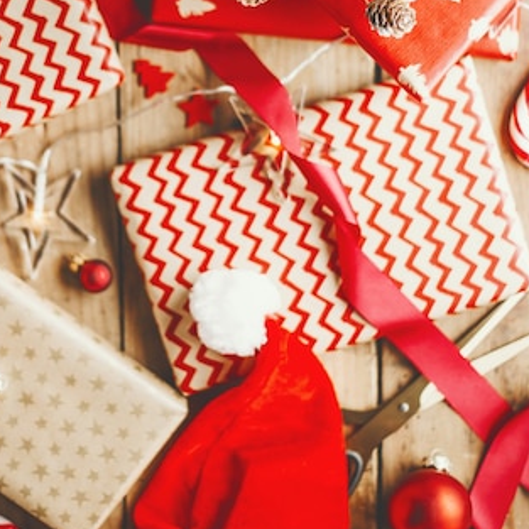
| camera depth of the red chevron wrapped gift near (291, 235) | 107 centimetres |
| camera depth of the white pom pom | 102 centimetres |
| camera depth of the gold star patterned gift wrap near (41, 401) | 105 centimetres |
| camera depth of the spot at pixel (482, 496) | 108 centimetres |
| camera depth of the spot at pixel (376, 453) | 110 centimetres |
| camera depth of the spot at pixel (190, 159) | 107 centimetres |
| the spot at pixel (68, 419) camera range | 104 centimetres |
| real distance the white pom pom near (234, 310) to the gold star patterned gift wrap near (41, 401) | 15 centimetres |
